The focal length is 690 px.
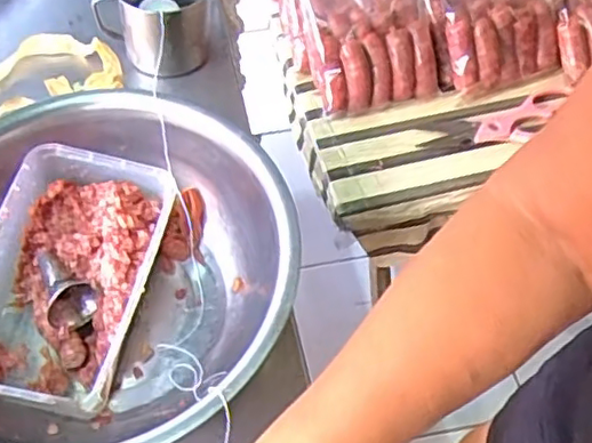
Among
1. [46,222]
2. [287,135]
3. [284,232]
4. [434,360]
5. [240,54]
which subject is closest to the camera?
[434,360]

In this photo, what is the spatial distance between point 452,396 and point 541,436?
0.22 metres

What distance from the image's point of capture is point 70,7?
979mm

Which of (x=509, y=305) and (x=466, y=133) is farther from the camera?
(x=466, y=133)

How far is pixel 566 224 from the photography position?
35.8 cm

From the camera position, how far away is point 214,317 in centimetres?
69.7

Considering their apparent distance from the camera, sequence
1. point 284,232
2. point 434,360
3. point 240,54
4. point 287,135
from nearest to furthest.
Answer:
point 434,360, point 284,232, point 287,135, point 240,54

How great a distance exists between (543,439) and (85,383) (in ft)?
1.33

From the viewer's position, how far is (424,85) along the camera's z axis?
76.5 centimetres

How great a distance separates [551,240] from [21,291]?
521mm

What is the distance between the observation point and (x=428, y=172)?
0.72m

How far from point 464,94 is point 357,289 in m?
0.76

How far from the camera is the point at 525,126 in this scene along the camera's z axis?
746 millimetres

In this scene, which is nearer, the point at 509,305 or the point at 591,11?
the point at 509,305

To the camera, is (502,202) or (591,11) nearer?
(502,202)

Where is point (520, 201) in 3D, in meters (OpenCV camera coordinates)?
(0.119, -0.011, 0.370)

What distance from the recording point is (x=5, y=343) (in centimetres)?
65.5

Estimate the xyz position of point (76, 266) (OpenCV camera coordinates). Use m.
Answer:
(-0.219, 0.045, 0.675)

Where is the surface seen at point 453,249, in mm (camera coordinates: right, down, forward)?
(85, 15, 378)

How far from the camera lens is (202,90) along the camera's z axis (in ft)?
2.91

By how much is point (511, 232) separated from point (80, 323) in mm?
446

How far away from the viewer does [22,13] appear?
0.97 meters

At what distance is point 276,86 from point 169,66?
95.2 centimetres
